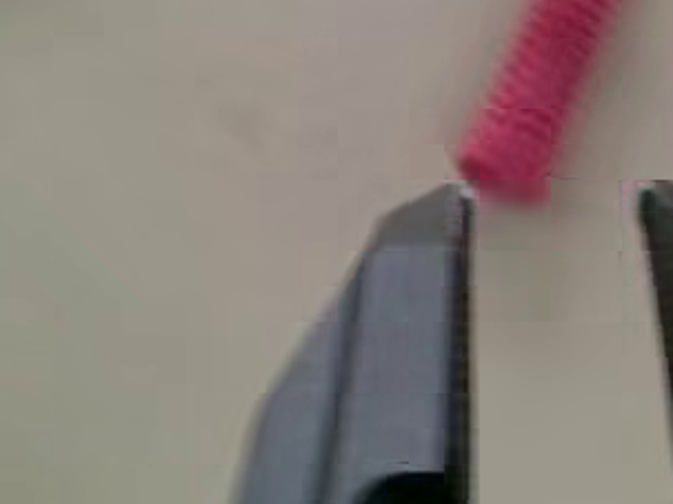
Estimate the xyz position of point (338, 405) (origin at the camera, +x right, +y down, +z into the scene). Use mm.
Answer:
(0, 11, 66)

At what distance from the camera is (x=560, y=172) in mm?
213

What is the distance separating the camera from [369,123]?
227 millimetres

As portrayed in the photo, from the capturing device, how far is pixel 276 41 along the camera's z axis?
237mm

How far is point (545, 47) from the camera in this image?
214 mm

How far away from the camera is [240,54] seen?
0.779 ft

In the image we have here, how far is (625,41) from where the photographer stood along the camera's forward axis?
0.724 ft

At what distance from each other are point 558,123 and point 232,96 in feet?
0.282

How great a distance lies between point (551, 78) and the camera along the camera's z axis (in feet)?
0.696

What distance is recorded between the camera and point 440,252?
0.076m

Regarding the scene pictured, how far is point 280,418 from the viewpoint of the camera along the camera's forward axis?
0.222ft

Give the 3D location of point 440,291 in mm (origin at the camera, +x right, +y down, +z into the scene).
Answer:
(9, 3, 72)

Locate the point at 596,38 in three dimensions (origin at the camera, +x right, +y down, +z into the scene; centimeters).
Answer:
(6.7, -5.5, 21.8)
